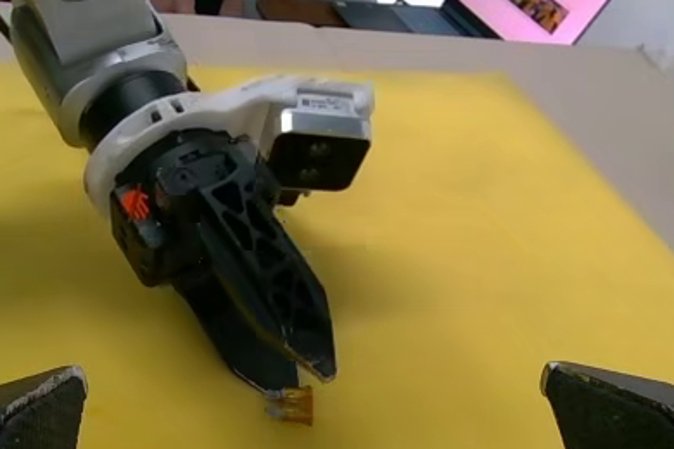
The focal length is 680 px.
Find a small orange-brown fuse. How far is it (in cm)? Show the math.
Pixel: (292, 403)
Endpoints: (267, 406), (311, 406)
Apparent size = 311 − 267 = 44 px
Actual size ≈ 1.7 cm
Depth = focal length × actual size / apparent size = 680 × 1.7 / 44 = 26.3 cm
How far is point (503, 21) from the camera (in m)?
1.167
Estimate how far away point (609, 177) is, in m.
0.471
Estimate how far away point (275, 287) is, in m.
0.218
